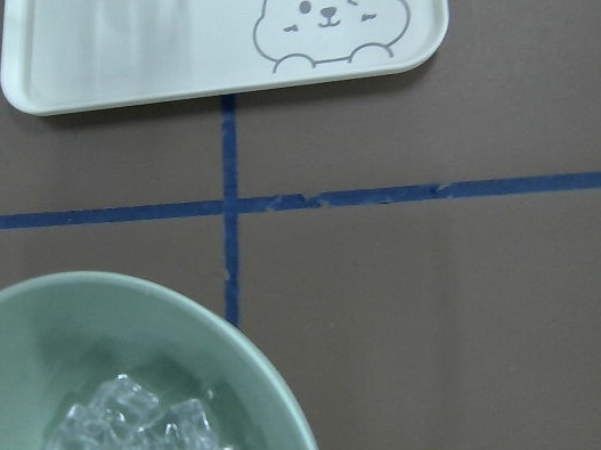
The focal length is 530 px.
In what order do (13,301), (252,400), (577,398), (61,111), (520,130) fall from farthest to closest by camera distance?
(61,111) → (520,130) → (577,398) → (252,400) → (13,301)

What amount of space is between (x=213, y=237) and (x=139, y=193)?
6.2 centimetres

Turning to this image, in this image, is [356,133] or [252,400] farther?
[356,133]

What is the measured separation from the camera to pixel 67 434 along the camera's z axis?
19.9 centimetres

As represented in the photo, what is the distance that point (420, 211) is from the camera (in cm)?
33.1

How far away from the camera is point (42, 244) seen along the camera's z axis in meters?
0.362

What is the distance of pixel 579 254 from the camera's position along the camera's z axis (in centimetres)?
31.5

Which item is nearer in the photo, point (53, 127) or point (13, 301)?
point (13, 301)

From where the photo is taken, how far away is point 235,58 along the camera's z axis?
0.359 metres

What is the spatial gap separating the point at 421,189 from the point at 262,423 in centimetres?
18.3

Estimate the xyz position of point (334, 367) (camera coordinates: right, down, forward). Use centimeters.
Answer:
(2.1, 8.7, 32.4)

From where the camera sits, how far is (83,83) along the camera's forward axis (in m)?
0.372

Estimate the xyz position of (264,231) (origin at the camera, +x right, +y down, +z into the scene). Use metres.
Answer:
(-0.024, 0.004, 0.342)

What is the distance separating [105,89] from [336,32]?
0.167 metres

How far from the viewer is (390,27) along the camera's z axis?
0.347 metres

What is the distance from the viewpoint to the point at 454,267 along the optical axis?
0.324 metres

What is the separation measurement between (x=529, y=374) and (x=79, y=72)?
35.8 cm

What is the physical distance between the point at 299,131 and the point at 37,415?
225mm

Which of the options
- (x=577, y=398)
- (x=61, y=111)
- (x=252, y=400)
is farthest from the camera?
(x=61, y=111)

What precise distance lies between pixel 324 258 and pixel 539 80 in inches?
6.84

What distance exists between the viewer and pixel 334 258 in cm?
33.4

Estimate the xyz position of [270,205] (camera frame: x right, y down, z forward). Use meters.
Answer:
(-0.019, -0.013, 0.344)

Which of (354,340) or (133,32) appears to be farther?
(133,32)
